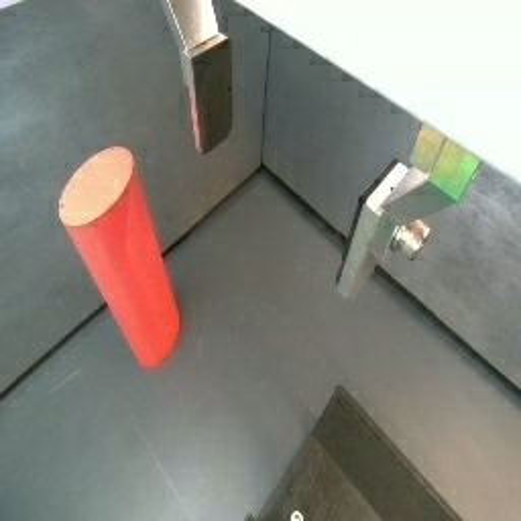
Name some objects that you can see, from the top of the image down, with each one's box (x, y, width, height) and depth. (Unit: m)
1. red wooden cylinder: [59, 147, 120, 219]; 0.182 m
2. black plastic tray: [256, 387, 204, 134]; 0.246 m

